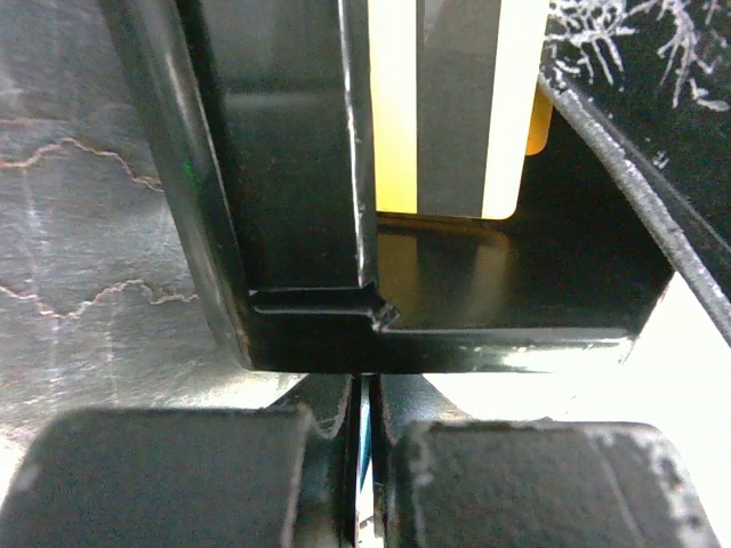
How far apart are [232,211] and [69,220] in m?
0.034

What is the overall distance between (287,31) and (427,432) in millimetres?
46

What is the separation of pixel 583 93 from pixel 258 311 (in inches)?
2.49

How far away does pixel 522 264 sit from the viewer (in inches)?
3.35

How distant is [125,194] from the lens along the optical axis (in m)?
0.080

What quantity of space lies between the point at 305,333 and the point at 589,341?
4.8 cm

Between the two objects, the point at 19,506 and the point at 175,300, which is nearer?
the point at 19,506

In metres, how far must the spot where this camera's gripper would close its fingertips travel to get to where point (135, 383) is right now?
0.072

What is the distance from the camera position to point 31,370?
3.13 inches

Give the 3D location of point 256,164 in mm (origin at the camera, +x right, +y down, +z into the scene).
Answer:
(-16, -15, 60)

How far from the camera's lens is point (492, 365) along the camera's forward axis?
0.078 meters

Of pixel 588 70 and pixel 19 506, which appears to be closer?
pixel 19 506

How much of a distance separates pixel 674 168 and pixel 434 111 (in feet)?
0.130

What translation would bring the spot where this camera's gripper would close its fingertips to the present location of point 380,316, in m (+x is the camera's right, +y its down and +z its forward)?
(0.003, -0.013, -0.076)

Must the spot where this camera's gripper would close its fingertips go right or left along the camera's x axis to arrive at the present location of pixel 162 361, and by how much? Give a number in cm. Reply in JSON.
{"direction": "left", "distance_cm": 4.5}

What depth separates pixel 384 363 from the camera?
7.9 centimetres

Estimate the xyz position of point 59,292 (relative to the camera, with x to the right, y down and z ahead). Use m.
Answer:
(-0.055, 0.003, 0.078)

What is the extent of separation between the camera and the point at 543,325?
7.4 centimetres

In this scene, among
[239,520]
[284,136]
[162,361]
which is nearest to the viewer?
[239,520]

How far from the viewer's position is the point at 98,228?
0.079 metres

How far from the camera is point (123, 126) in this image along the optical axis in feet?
0.248

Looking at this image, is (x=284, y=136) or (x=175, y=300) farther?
(x=175, y=300)

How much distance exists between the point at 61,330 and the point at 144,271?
18 mm

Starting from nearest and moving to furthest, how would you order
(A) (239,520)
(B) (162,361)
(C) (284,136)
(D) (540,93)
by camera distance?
1. (A) (239,520)
2. (C) (284,136)
3. (D) (540,93)
4. (B) (162,361)

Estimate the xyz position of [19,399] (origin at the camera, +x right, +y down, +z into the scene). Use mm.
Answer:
(-64, 22, 80)

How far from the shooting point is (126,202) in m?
0.081
